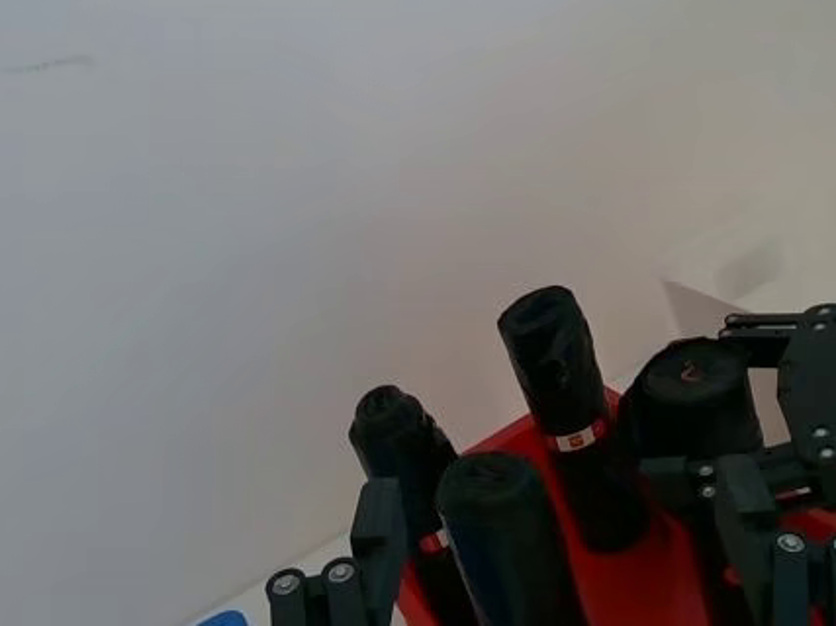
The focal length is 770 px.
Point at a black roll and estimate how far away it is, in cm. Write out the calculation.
Location: (496, 509)
Edges: (464, 574), (560, 540)
Apparent size = sqrt((560 - 464)^2 + (574 - 540)^2) = 102 px
Real size: about 3.7 cm
Distance from the camera = focal length * real size / apparent size = 770 * 3.7 / 102 = 27.9 cm
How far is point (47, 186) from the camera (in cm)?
42.1
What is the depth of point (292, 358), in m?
0.504
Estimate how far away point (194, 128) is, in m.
0.453
